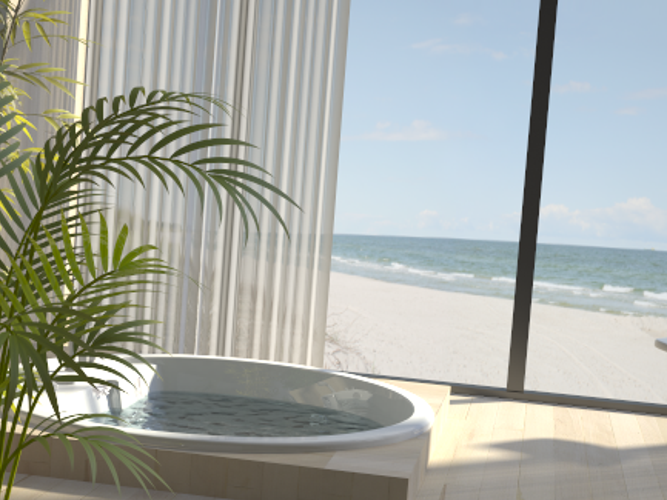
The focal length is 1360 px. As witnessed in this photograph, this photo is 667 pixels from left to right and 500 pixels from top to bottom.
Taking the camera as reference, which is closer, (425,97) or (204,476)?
(204,476)

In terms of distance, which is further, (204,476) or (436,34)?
(436,34)

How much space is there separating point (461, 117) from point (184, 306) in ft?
34.1

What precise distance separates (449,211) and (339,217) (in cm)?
130

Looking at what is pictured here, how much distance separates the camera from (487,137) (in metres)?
16.2

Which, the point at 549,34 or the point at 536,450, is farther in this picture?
the point at 549,34

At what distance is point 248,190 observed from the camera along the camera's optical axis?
2524 millimetres

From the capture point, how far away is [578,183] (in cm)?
1609

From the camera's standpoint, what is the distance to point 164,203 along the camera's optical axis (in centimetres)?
614

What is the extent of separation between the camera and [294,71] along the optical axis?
19.9ft

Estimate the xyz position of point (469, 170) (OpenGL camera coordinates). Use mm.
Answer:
(1602, 948, -16205)

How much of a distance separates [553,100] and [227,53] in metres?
10.5

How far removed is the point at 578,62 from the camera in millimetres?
15992

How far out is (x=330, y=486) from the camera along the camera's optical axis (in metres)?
3.99

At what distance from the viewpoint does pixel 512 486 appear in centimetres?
447

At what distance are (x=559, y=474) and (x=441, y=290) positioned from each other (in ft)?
38.2

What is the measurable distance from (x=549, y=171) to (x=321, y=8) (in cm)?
1046

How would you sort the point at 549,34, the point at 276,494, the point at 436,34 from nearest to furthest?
the point at 276,494 < the point at 549,34 < the point at 436,34

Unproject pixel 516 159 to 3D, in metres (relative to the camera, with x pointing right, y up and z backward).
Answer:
(2.16, 1.07, -16.15)

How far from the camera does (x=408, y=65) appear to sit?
52.9 feet

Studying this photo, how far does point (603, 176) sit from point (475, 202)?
4.95 feet

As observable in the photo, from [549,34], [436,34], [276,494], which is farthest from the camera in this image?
[436,34]

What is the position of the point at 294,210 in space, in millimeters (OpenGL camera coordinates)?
(-172, 178, -6061)
